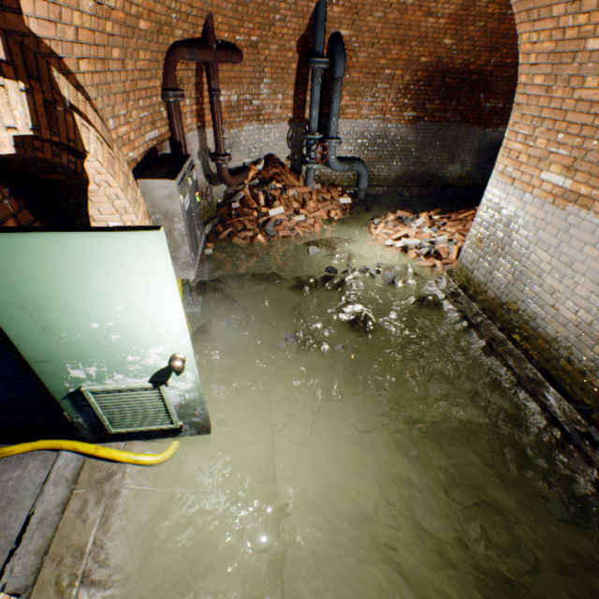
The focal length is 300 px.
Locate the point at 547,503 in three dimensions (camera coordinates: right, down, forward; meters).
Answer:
(2.28, 1.87, 2.75)

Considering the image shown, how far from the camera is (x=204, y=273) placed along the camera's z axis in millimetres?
5105

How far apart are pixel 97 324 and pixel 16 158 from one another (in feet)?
3.35

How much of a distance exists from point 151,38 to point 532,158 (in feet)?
15.1

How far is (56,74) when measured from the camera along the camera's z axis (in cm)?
172

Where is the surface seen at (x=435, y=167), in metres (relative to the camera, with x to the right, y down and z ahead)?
(3.91, -3.80, 8.59)

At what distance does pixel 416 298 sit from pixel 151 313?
13.3 ft

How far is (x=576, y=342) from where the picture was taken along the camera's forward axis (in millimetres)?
3062

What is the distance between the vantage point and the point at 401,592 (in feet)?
7.92

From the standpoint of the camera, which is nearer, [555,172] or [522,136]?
[555,172]

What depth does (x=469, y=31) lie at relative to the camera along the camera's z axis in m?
6.34

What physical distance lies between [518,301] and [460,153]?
6.56 metres

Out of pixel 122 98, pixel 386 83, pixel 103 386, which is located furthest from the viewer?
pixel 386 83

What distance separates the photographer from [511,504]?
280cm

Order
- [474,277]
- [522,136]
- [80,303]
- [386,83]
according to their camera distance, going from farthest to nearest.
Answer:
[386,83]
[474,277]
[522,136]
[80,303]

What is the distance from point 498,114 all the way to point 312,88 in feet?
17.5

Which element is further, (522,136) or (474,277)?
(474,277)

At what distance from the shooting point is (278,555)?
244cm

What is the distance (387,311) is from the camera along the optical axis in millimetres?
4832

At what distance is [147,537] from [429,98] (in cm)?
963

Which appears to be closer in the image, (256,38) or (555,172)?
(555,172)

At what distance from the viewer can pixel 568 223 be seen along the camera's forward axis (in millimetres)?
3064

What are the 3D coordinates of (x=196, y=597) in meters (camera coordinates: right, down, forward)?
(-0.76, 2.19, 2.20)
